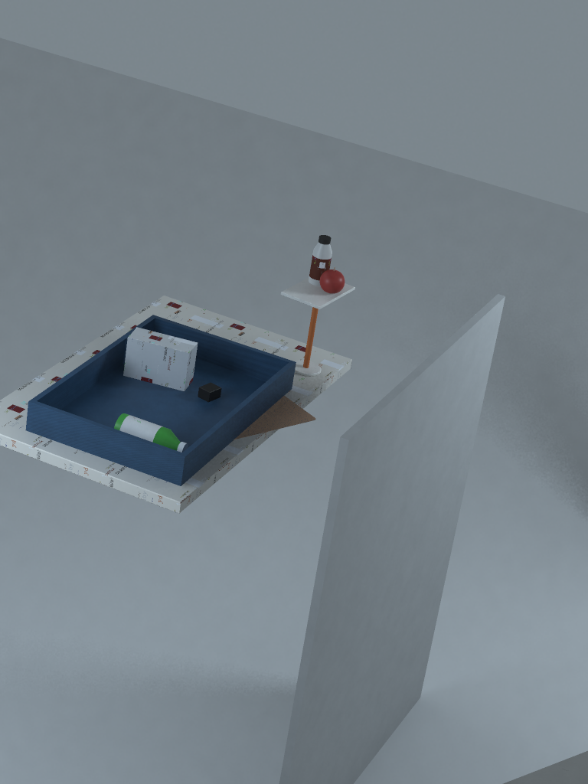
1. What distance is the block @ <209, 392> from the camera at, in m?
4.61 meters
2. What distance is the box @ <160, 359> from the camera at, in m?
4.64 meters
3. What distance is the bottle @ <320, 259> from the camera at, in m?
4.75 meters
